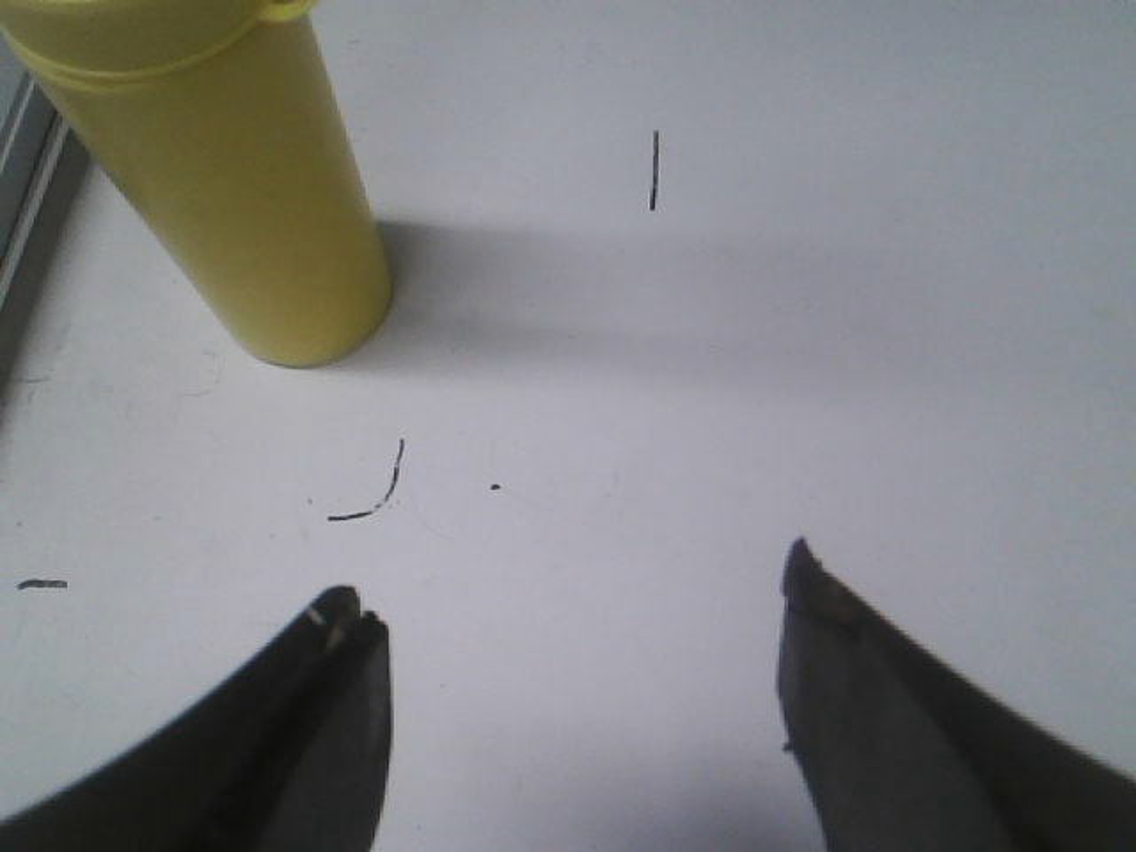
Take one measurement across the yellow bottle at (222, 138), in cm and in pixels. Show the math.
Actual span ~ 6.2 cm
Edge pixels: (135, 206), (322, 62)
Apparent span = sqrt((322 - 135)**2 + (206 - 62)**2) = 236 px
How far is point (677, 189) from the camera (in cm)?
34.9
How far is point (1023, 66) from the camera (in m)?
0.376
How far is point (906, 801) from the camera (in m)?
0.078
